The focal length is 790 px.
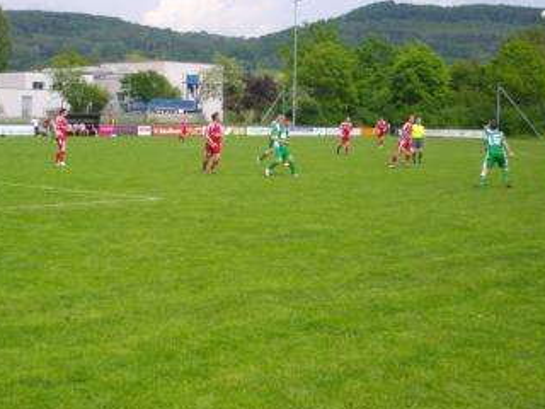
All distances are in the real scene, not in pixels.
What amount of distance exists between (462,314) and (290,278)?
2.37 metres

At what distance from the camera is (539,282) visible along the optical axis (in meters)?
10.3

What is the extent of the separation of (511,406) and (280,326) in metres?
2.54

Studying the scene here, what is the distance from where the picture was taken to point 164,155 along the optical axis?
128 ft

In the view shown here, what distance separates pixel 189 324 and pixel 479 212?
11247 millimetres

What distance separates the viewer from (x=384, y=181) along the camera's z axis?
85.3 feet

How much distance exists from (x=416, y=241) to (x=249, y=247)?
114 inches

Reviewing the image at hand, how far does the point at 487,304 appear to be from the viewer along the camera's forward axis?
8968 mm

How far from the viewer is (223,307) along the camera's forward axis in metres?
8.44

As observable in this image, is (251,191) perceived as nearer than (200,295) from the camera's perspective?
No

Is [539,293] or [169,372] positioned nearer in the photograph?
[169,372]

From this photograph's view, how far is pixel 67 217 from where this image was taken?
15.3 m

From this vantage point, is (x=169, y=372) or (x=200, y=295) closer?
(x=169, y=372)

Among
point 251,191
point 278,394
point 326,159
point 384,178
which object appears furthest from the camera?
point 326,159

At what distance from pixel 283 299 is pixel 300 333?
1.37 m

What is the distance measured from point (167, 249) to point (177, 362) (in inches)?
210

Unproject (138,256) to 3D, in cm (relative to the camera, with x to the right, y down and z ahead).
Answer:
(-190, 74, 1120)

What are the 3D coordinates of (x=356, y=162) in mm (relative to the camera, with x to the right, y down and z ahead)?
(3898, -1948, 37013)

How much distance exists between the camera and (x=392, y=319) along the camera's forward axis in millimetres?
8153

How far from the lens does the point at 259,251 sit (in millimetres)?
11971

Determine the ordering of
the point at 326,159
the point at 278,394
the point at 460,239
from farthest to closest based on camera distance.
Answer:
the point at 326,159
the point at 460,239
the point at 278,394

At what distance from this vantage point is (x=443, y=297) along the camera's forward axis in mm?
9224

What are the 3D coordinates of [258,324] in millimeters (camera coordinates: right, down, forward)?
(-147, 1178, 7830)
